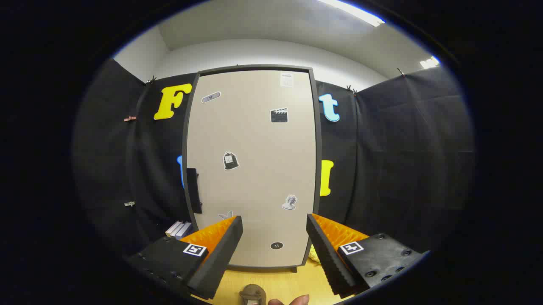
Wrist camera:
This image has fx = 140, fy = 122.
Does the spot at pixel x=239, y=69 sit beyond the 24 centimeters mark from the camera?
Yes.
If I'm looking through this camera, how far away is the spot at pixel x=184, y=102 in cm? Leave out the unit.
70.8
How much is the distance from the spot at pixel x=337, y=202 to the cabinet near x=252, y=169 in cm? Leave out the unit.
90.0
Camera-wise, the spot at pixel x=305, y=98 or the spot at pixel x=371, y=170, which is closer?
spot at pixel x=305, y=98
